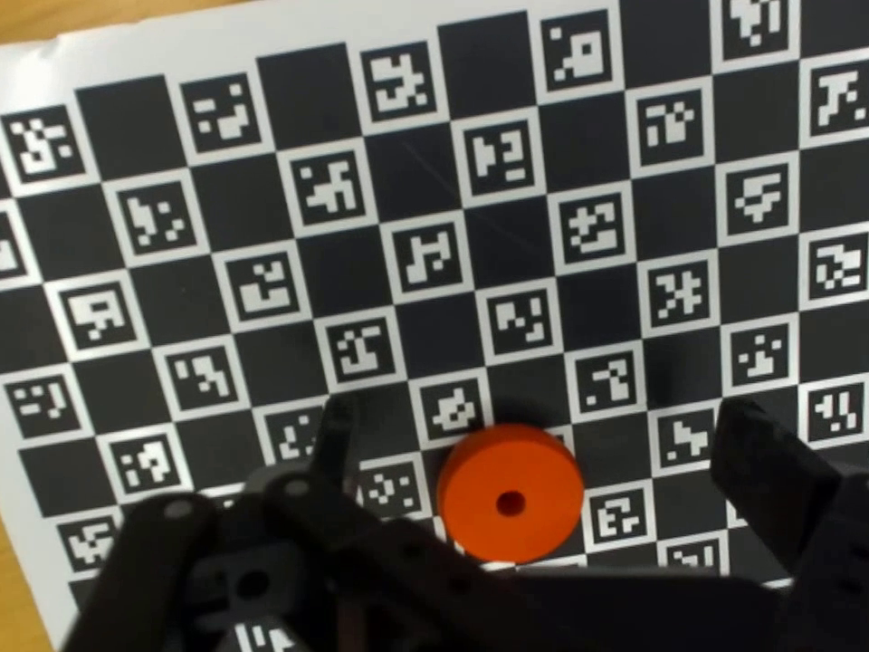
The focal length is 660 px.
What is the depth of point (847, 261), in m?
0.164
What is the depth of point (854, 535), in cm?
9.5
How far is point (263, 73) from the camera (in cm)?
14.5
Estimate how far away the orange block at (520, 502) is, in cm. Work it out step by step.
Actual size ~ 3.8 cm
Opposite edges: (460, 440), (561, 545)
Size in pixels = sqrt((561 - 460)**2 + (545 - 440)**2) = 146 px
Distance from the camera = focal length * actual size / size in pixels = 660 * 3.8 / 146 = 17.2 cm
